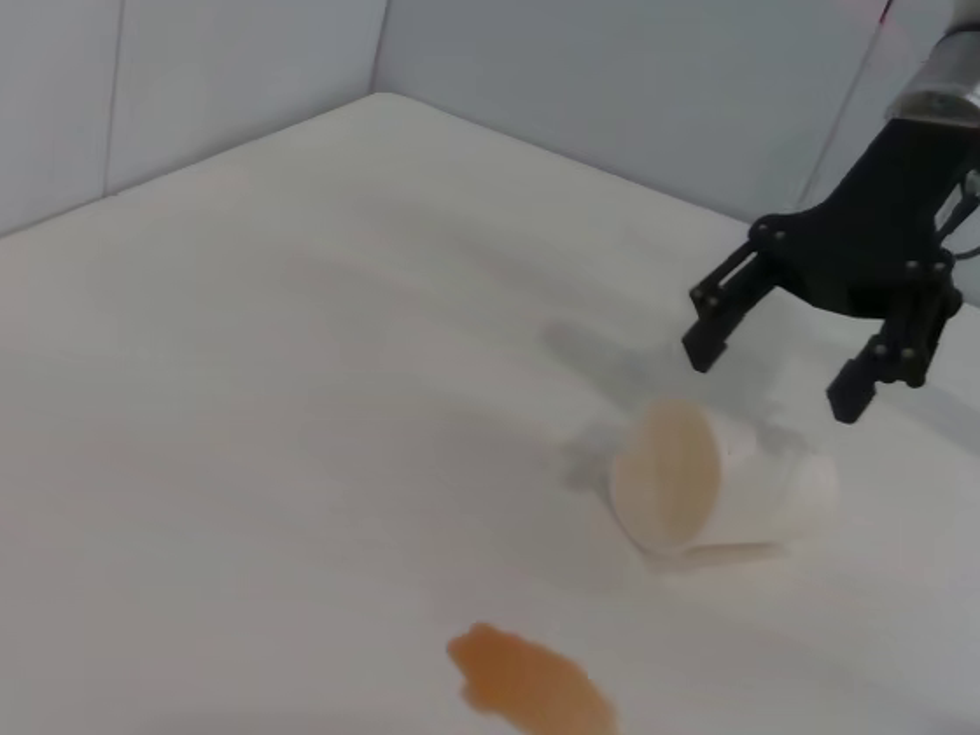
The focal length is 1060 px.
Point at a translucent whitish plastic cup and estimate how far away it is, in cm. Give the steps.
Position in the image: (693, 480)
Opposite edges: (618, 455), (810, 533)
Size in pixels = sqrt((810 - 618)^2 + (533 - 455)^2) = 207 px
Physical size ≈ 10.1 cm
Depth = focal length * physical size / size in pixels = 1060 * 10.1 / 207 = 51.7 cm
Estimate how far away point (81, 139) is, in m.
0.610
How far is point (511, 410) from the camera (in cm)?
56.4
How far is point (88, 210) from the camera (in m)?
0.637
